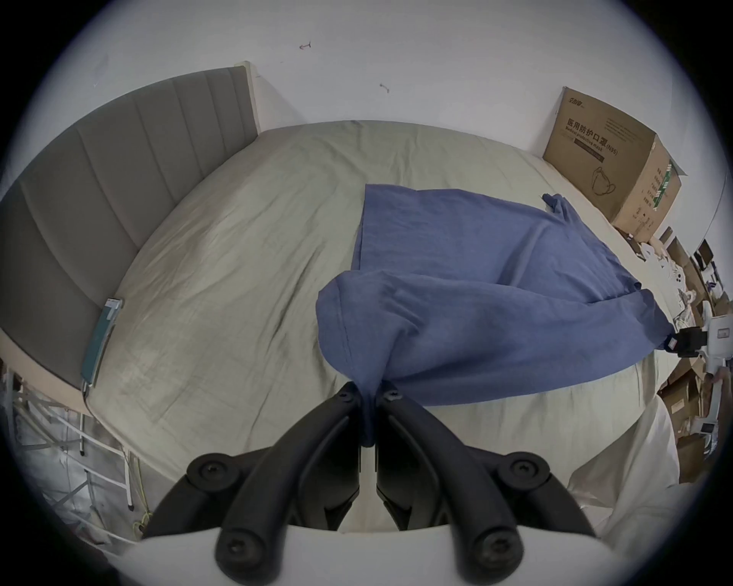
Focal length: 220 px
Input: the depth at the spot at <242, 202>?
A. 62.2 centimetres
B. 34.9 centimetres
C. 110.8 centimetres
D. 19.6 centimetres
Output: B
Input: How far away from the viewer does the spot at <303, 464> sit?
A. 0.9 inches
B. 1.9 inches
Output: B
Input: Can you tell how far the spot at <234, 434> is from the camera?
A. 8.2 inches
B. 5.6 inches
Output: B
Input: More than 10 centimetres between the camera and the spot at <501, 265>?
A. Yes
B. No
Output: A
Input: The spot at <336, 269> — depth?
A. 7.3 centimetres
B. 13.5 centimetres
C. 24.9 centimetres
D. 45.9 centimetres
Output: C
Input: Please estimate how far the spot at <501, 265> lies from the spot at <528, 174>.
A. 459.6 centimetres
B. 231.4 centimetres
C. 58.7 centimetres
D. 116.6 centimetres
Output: C
